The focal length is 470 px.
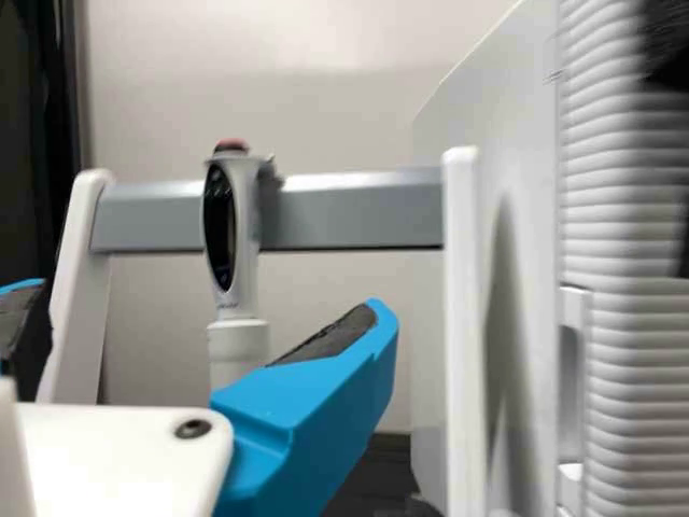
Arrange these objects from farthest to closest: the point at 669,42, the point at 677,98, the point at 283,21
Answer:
the point at 283,21 → the point at 677,98 → the point at 669,42

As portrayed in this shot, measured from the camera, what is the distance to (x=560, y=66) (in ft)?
0.770

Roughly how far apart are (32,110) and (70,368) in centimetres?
74.4

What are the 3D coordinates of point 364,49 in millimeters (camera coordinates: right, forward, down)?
(37, 853, -380)

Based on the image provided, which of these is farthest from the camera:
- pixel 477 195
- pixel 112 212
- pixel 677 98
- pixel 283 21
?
pixel 283 21

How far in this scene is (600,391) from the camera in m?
0.210

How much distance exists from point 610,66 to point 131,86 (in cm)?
97.6

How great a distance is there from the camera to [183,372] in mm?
952

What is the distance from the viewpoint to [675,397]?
0.201 m

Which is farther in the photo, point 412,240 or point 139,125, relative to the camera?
point 139,125

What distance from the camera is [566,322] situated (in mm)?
231

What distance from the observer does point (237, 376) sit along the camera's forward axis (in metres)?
0.272

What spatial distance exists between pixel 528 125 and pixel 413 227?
8.6 centimetres

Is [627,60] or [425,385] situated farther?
[425,385]

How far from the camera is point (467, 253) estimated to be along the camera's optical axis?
10.61 inches

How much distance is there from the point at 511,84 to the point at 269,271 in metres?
0.692

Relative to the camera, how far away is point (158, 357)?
0.963m

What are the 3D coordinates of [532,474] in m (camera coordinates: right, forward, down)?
(0.105, 0.267, 0.121)

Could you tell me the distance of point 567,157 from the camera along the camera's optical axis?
228 mm

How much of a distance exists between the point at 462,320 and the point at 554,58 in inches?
5.62

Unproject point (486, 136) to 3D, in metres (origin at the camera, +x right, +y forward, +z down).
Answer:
(0.100, 0.332, -0.087)

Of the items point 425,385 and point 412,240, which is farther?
point 425,385

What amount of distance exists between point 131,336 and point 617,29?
0.984m
